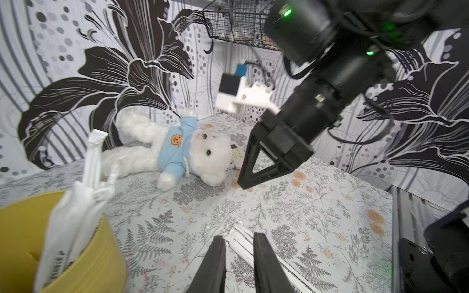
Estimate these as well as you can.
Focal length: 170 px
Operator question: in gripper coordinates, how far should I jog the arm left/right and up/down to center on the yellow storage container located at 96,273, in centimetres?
Shift 13.7 cm to the left and 8.7 cm down.
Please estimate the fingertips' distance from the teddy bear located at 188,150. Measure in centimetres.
Close to 34.0 cm.
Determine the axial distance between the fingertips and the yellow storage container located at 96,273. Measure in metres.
Approximately 0.030 m.
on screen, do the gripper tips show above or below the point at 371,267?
The gripper tips appear above the point at 371,267 in the photo.
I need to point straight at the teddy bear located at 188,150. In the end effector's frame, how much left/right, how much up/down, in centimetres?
To line the gripper up with the teddy bear located at 188,150 in its own frame, it should move 12.2 cm to the left and 10.3 cm down.
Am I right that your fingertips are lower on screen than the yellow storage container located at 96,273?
No.
